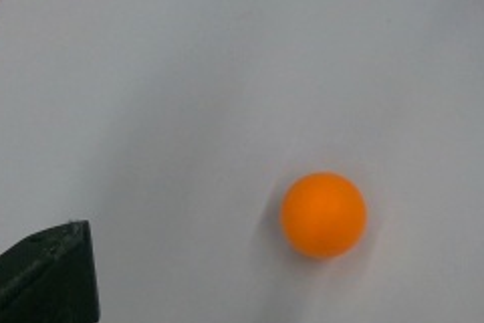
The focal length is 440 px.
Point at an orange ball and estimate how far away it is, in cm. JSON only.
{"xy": [325, 212], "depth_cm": 19.6}
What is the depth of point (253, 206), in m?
0.241
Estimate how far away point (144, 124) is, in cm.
26.2
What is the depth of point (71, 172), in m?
0.259
